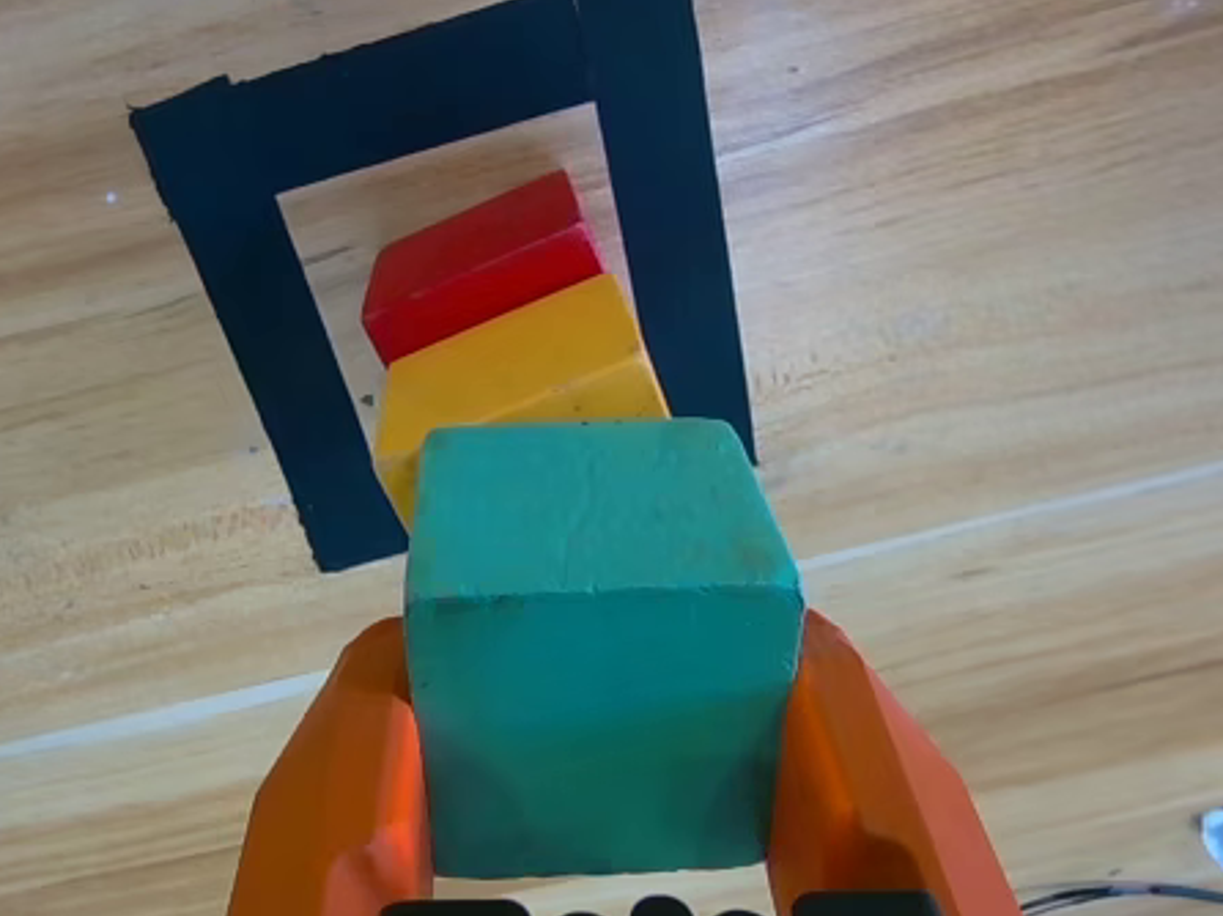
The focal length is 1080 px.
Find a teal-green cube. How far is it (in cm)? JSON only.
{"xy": [607, 607], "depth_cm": 10.7}
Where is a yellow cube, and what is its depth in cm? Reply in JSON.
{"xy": [563, 360], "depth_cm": 14.9}
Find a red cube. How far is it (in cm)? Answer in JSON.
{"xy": [514, 250], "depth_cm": 17.1}
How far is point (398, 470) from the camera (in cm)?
14.9
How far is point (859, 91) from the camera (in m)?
0.198
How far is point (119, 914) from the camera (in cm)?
31.1
